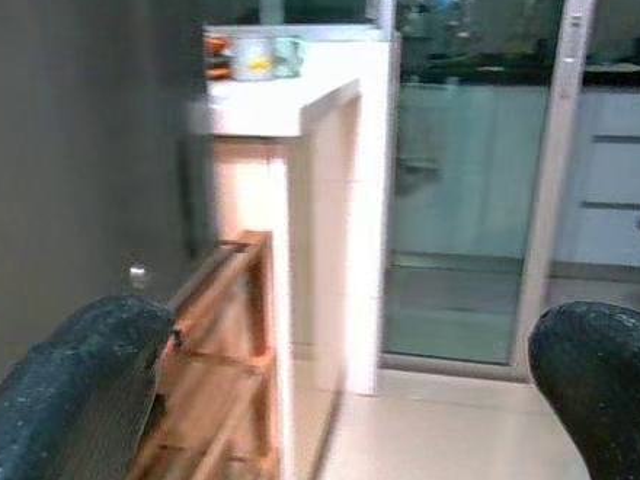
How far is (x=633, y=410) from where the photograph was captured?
3.03 inches

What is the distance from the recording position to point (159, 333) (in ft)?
0.291

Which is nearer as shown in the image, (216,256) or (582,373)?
(582,373)

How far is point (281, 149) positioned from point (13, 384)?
0.699 m

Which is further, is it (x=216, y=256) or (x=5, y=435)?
(x=216, y=256)

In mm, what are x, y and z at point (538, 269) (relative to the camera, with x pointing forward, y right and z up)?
(1381, 507, -71)

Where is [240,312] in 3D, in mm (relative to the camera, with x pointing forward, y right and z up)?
(823, -112, -102)

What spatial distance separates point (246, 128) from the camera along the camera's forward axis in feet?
2.386

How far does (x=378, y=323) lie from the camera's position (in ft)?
4.457

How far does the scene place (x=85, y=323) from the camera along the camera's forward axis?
0.271ft

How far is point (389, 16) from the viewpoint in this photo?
46.14 inches

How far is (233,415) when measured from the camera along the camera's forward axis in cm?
73.4

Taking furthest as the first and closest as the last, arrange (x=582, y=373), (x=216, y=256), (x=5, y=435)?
(x=216, y=256)
(x=582, y=373)
(x=5, y=435)

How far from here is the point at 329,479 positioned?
114.5 cm

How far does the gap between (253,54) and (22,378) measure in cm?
104.3

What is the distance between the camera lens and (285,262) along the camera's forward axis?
2.645 feet

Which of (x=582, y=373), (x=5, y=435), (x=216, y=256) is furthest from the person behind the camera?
(x=216, y=256)

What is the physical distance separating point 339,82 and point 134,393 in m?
1.027

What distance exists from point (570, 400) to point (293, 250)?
751mm

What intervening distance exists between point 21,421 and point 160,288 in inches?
19.09

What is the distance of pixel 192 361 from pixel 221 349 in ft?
0.327

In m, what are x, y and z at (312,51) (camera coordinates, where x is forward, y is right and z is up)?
(1.185, -0.018, 0.371)
